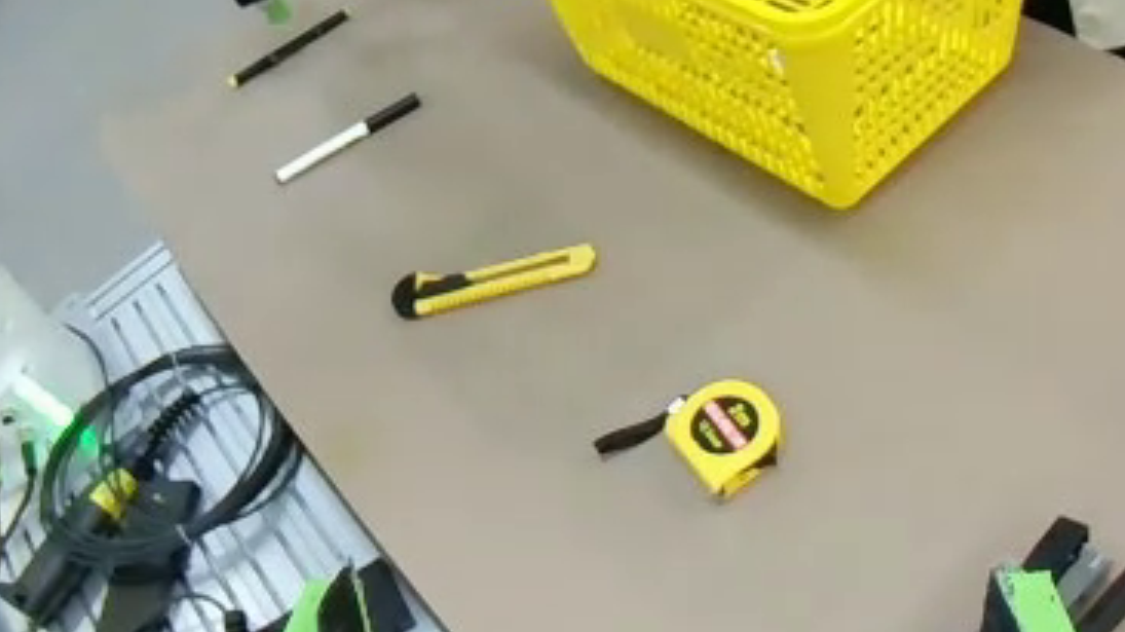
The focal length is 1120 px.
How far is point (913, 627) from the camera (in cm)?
53.0
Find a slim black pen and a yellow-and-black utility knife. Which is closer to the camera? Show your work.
Slim black pen: pixel (291, 44), depth: about 103.1 cm
Yellow-and-black utility knife: pixel (494, 285), depth: about 74.1 cm
Compare the depths: 74.1 < 103.1
Answer: yellow-and-black utility knife
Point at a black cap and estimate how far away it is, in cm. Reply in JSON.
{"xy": [399, 112], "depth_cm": 90.9}
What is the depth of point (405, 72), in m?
0.952
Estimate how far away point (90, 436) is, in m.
0.922
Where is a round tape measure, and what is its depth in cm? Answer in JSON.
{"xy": [719, 436], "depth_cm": 61.7}
